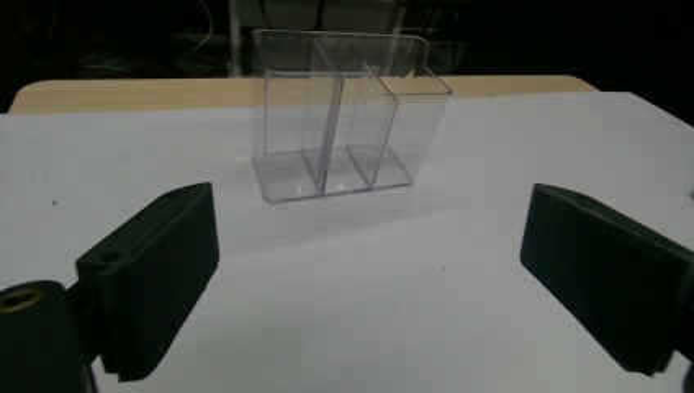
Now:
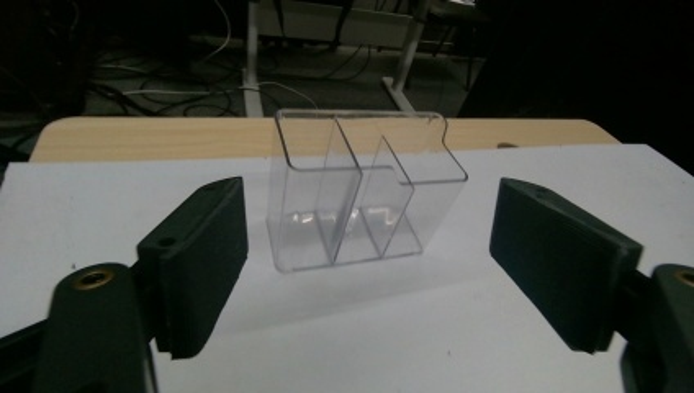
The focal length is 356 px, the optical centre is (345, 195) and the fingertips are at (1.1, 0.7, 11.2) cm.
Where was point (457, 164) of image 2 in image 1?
[440, 82]
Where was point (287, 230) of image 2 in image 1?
[273, 165]
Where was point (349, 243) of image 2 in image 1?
[336, 175]
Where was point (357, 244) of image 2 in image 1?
[345, 177]
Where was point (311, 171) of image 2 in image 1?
[290, 77]
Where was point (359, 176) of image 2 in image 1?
[339, 84]
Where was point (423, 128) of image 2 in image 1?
[404, 51]
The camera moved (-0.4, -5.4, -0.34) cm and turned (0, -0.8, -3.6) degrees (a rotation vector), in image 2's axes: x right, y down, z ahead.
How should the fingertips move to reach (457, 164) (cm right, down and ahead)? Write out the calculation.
Match in image 1: (440, 82)
Lens distortion: small
Corrected for the turn = (440, 82) rotated by (0, 0.8, 3.6) degrees = (452, 88)
Shift in y = 88 − 164 = -76 px
Pixels from centre = 88 − 195 = -107 px
Depth = (focal length × move down − pixels from centre × move ahead) / shift = (356 × (-5.4) − (-107) × (-0.34)) / (-76) = (-1922.4 − 36.38) / (-76) = -1958.78 / (-76) = 25.8 cm
Right of the camera = (x − centre x) × depth / focal length = (457 − 345) × 25.8 / 356 = 8.1 cm
Down from the camera = (y − centre y) × depth / focal length = (164 − 195) × 25.8 / 356 = -2.2 cm
Offset = (right, down, depth) − fingertips = (8.1, -2.2, 25.8) − (1.1, 0.7, 11.2) = (7.0, -2.9, 14.6) cm
Would the fingertips close on that exact spot? no
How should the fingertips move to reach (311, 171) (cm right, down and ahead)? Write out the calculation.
Match in image 1: (290, 77)
Lens distortion: small
Corrected for the turn = (290, 77) rotated by (0, 0.8, 3.6) degrees = (303, 74)
Shift in y = 74 − 171 = -97 px
Pixels from centre = 74 − 195 = -121 px
Depth = (focal length × move down − pixels from centre × move ahead) / shift = (356 × (-5.4) − (-121) × (-0.34)) / (-97) = (-1922.4 − 41.14) / (-97) = -1963.54 / (-97) = 20.2 cm
Right of the camera = (x − centre x) × depth / focal length = (311 − 345) × 20.2 / 356 = -1.9 cm
Down from the camera = (y − centre y) × depth / focal length = (171 − 195) × 20.2 / 356 = -1.4 cm
Offset = (right, down, depth) − fingertips = (-1.9, -1.4, 20.2) − (1.1, 0.7, 11.2) = (-3.0, -2.1, 9.0) cm
Would the fingertips close on that exact spot? no
